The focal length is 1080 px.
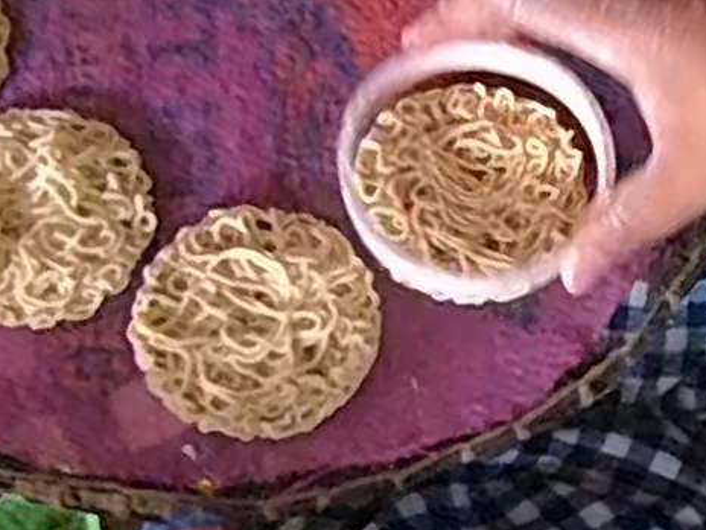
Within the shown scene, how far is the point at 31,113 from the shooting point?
382 mm

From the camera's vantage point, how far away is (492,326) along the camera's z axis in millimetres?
350

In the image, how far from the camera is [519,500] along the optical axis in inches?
16.66

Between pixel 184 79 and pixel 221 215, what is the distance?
0.057 m

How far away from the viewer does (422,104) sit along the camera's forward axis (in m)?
0.373

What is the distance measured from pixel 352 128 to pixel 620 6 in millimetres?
97

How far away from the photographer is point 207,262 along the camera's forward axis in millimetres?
356

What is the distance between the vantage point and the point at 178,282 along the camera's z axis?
0.355 meters

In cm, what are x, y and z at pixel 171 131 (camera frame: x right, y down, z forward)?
(-6.2, -4.6, 38.3)

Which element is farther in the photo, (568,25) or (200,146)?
(200,146)

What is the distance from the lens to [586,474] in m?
0.435

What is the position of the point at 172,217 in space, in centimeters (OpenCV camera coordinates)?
(-6.0, -1.6, 37.1)

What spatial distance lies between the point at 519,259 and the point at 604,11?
8.7cm

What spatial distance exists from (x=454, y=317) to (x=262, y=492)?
8.3 centimetres

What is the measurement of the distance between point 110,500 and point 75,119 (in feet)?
0.429

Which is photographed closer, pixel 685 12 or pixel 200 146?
pixel 685 12

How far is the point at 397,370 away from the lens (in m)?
0.348

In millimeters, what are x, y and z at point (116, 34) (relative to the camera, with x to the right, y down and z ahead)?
(-84, -82, 397)

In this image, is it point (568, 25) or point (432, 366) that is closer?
point (568, 25)

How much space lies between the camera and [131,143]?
381 millimetres

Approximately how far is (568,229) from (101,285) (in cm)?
15.3
